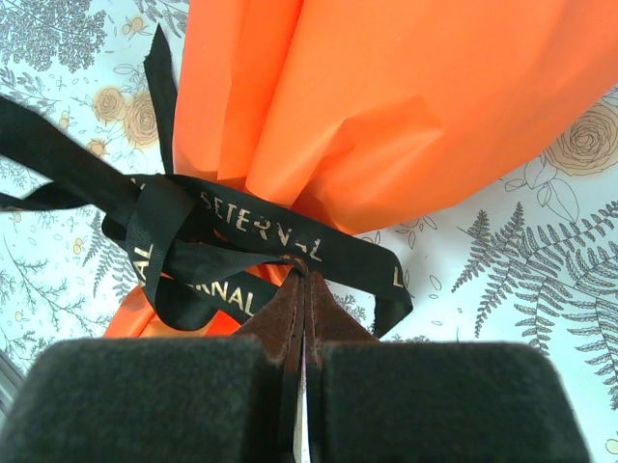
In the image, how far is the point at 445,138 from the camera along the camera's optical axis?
0.484ft

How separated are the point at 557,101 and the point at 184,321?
192mm

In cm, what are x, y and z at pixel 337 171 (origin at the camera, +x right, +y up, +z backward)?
(1.2, 2.6, -17.0)

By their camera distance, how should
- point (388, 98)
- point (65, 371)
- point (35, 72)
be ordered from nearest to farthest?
point (65, 371) → point (388, 98) → point (35, 72)

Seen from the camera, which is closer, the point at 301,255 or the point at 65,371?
the point at 65,371

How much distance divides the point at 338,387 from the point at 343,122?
0.133m

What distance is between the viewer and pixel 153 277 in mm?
178

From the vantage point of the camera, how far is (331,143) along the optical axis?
0.160 meters

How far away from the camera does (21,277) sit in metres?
0.341

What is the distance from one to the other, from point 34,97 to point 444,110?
367mm

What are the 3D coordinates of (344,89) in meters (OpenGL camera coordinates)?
(0.013, 0.056, -0.151)

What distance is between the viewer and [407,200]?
17.0 cm

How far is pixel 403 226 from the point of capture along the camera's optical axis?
0.752 ft

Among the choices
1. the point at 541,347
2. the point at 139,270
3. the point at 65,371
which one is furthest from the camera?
the point at 541,347

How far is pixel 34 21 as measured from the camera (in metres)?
0.340

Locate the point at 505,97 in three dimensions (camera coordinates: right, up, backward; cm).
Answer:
(7.3, 5.0, -14.2)

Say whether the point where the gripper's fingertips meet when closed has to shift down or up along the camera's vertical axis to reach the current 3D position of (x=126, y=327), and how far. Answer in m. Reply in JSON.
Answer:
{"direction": "down", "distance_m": 0.038}

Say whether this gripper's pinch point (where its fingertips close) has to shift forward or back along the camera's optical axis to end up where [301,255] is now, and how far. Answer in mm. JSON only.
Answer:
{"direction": "forward", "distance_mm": 32}

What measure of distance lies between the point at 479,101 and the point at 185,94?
14.7 centimetres

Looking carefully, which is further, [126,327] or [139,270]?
[126,327]

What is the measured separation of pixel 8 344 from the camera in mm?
346

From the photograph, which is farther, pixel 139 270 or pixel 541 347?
pixel 541 347

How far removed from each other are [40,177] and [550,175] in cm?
39.6

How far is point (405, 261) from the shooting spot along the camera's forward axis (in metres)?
0.229

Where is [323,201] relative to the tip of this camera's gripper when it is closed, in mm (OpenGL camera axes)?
(8, 33, -32)

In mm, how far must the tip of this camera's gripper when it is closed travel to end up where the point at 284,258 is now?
29

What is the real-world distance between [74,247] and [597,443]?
0.382 metres
